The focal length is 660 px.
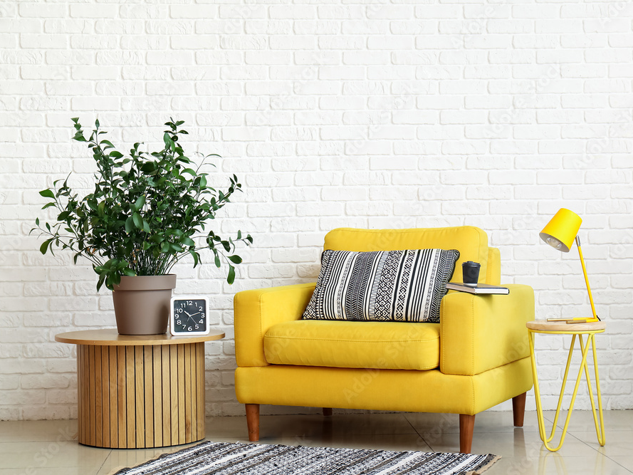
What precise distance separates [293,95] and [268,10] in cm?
46

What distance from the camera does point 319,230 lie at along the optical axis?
136 inches

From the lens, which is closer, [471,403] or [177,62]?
[471,403]

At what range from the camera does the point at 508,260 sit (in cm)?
341

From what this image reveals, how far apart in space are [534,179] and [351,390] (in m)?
1.60

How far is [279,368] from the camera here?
2655 millimetres

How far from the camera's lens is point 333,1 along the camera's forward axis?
3.44m

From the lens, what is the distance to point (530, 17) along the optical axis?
3.42 meters

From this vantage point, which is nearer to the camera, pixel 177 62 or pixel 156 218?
pixel 156 218

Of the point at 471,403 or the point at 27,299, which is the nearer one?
the point at 471,403

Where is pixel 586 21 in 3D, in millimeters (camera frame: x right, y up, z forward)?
(1407, 1128, 3409)

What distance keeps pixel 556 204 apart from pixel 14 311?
2829mm

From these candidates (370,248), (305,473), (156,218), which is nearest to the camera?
(305,473)

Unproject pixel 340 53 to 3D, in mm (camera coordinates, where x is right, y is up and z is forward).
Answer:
(127, 960, 3442)

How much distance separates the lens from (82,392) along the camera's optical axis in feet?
8.79

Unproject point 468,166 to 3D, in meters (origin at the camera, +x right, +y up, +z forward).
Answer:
(0.79, 0.37, 3.43)

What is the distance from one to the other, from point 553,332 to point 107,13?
8.74 ft

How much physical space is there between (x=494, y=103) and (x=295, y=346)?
1.73m

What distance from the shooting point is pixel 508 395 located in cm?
269

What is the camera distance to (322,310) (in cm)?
289

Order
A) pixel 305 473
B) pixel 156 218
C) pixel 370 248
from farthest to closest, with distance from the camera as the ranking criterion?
pixel 370 248 > pixel 156 218 > pixel 305 473

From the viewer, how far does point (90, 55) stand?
3418mm

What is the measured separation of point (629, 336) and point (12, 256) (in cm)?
318
